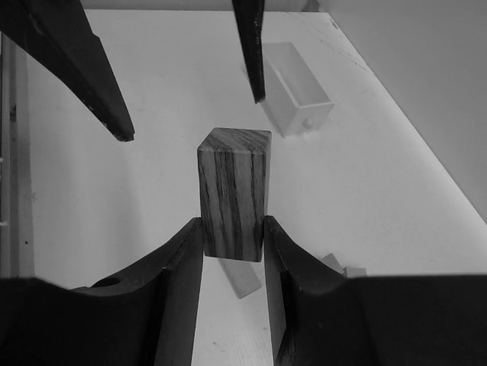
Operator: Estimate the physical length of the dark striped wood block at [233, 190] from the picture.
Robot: approximately 2.6 inches
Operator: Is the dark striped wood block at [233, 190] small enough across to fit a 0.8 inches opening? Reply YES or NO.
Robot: NO
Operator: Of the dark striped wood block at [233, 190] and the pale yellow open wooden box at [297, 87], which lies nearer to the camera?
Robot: the dark striped wood block
